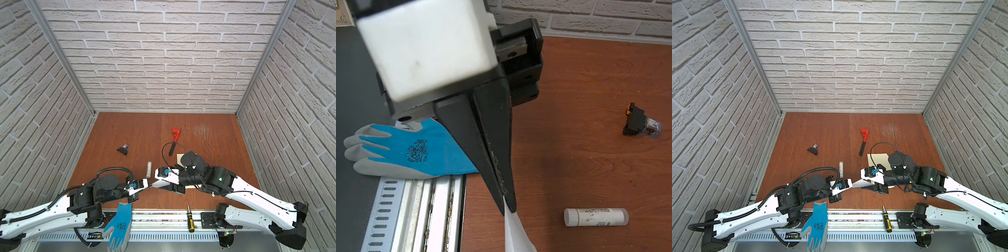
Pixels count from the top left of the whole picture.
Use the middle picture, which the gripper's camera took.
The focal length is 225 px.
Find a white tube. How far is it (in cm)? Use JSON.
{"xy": [595, 217], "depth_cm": 34.9}
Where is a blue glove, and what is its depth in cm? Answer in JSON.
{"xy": [412, 152], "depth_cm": 37.5}
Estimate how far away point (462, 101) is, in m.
0.130
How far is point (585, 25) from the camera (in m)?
0.667
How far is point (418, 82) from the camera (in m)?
0.062
